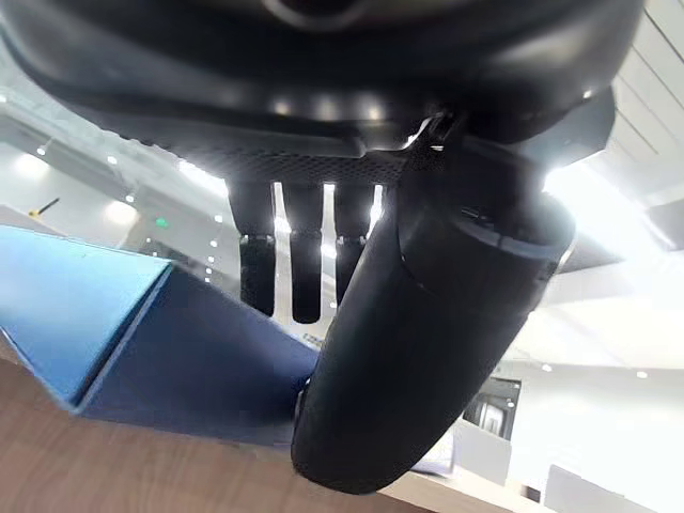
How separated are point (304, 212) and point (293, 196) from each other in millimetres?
11

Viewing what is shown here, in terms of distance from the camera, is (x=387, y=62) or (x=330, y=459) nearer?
(x=387, y=62)

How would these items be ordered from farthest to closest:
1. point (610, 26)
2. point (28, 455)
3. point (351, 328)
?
1. point (28, 455)
2. point (351, 328)
3. point (610, 26)

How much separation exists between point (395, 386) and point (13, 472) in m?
0.596

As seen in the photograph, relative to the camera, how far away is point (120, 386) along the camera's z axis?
0.255ft

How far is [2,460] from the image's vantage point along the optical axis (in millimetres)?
389

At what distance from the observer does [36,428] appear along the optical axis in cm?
41.3

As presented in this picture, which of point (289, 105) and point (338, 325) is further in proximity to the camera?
point (338, 325)

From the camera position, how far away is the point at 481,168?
0.048 metres

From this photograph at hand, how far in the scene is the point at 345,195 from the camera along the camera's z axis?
5.02 inches

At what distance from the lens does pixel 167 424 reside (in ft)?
0.286

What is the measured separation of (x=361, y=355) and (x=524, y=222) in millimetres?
36

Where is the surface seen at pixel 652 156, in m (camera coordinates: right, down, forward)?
(1.868, -0.734, 1.947)

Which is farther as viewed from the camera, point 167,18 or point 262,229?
point 262,229

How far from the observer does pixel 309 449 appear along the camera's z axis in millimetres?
78

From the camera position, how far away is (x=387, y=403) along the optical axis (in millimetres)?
62

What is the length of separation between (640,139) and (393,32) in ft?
8.862

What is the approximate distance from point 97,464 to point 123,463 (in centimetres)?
3.0

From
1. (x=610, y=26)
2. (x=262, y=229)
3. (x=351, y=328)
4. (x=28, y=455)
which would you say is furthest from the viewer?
(x=28, y=455)

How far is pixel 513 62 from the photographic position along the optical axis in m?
0.038

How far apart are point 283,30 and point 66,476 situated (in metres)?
0.606

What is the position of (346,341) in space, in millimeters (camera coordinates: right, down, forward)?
(-1, 13, 62)

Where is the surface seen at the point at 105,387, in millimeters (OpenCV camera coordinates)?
(-58, 27, 75)
